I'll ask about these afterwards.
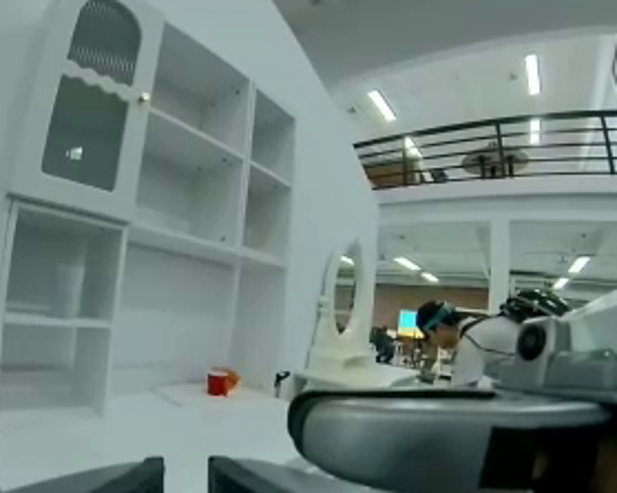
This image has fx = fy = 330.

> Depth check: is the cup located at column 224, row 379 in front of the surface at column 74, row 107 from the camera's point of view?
No
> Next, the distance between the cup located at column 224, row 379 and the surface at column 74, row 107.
About 94cm
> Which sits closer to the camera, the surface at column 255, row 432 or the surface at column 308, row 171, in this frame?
The surface at column 255, row 432
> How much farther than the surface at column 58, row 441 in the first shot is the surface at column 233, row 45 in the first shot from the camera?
About 100cm
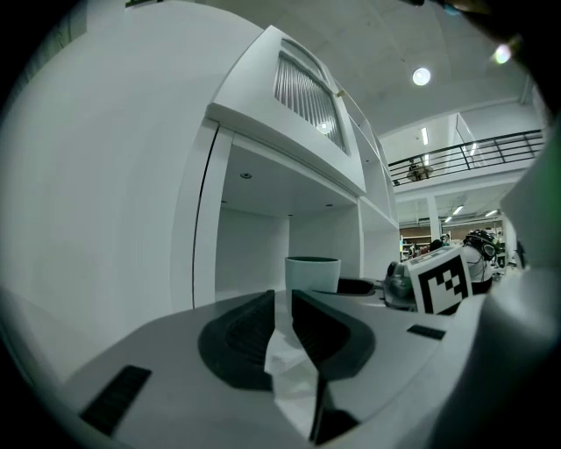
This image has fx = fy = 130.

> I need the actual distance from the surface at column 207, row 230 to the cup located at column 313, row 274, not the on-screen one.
About 12cm
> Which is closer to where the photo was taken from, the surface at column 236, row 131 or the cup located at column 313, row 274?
The surface at column 236, row 131
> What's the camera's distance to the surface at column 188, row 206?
About 8cm
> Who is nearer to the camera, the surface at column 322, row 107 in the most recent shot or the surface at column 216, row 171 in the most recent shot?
The surface at column 216, row 171 in the most recent shot
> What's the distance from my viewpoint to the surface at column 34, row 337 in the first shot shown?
About 66cm
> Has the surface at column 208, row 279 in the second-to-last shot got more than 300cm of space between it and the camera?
No
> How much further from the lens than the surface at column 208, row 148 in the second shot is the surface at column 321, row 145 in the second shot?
About 7cm
